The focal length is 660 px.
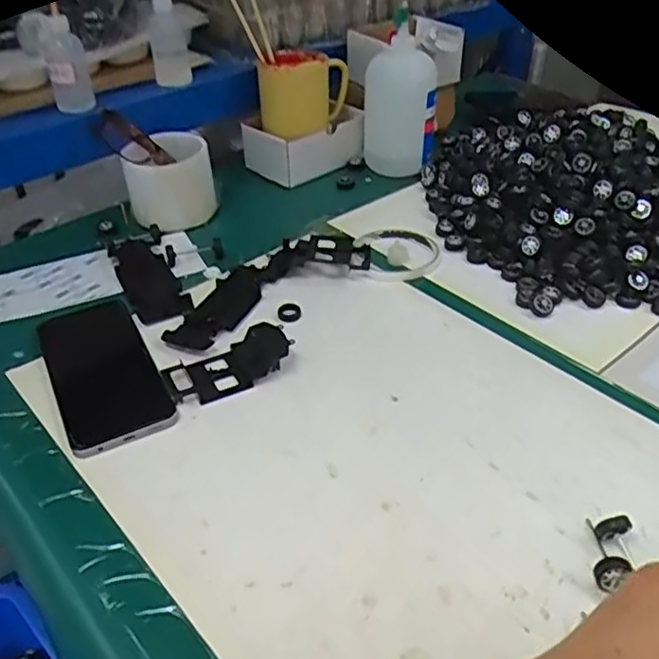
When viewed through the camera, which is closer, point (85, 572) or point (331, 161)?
point (85, 572)

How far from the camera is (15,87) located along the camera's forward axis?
2.353 ft

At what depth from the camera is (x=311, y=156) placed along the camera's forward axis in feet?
2.495

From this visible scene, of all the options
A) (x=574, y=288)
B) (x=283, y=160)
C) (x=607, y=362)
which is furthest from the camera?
(x=283, y=160)

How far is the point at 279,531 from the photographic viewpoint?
1.309 ft

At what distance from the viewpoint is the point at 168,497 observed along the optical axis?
0.417m

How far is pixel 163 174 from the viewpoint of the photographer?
64.3 centimetres

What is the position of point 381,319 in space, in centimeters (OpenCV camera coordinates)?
(4.3, -0.8, 55.7)

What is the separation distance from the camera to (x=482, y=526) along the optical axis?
400 mm

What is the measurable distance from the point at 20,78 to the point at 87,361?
38.8 cm

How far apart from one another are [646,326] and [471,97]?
1.573ft

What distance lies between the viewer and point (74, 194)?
39.03 inches

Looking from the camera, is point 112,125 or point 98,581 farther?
point 112,125

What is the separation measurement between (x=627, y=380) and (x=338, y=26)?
599 mm

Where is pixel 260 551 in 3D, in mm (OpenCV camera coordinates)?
(-40, 130, 389)

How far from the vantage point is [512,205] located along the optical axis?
0.641 metres

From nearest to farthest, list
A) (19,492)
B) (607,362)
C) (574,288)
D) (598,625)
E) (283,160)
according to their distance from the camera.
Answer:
1. (598,625)
2. (19,492)
3. (607,362)
4. (574,288)
5. (283,160)

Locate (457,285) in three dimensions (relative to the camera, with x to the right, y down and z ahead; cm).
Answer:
(11.7, -4.0, 60.7)

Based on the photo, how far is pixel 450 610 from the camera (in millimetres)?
359

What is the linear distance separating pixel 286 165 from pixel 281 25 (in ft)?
0.605

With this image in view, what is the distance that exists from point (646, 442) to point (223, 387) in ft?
0.975

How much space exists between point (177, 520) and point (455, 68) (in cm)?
65.7

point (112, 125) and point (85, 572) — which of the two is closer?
point (85, 572)
